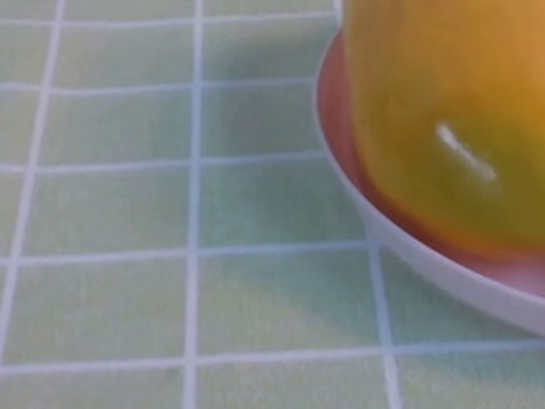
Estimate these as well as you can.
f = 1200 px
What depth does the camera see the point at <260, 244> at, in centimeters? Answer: 32.2 centimeters.
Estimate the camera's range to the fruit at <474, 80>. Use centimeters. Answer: 28.5 centimeters.
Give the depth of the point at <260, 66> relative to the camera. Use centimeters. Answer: 38.9 centimeters.
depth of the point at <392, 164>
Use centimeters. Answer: 29.7 centimeters.
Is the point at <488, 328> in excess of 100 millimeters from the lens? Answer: Yes.
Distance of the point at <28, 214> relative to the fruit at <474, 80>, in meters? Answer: 0.130 meters.
